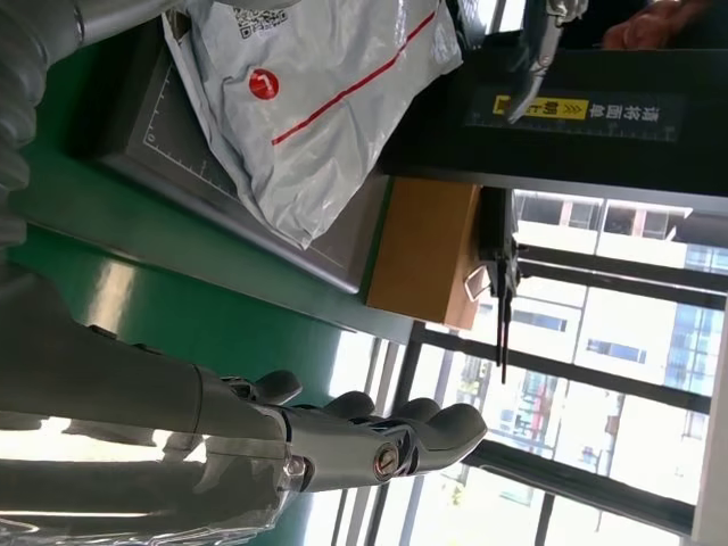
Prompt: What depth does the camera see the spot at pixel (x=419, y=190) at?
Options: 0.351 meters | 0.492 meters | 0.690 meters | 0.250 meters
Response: 0.690 meters

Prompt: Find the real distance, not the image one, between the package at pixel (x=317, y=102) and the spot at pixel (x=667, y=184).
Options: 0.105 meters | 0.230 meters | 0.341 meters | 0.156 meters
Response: 0.341 meters

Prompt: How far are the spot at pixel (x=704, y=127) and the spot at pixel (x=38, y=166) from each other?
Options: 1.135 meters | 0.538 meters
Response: 0.538 meters

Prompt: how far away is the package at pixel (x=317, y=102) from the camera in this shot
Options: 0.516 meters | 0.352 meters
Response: 0.352 meters

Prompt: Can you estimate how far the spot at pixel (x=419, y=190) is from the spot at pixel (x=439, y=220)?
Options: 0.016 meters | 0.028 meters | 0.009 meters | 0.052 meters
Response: 0.052 meters

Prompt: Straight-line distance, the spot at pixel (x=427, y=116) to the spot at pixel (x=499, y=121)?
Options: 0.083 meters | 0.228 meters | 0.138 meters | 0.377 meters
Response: 0.083 meters

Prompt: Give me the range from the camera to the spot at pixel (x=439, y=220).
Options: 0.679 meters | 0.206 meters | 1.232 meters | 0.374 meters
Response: 0.679 meters

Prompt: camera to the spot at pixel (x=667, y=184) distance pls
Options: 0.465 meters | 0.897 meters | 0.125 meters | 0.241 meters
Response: 0.465 meters

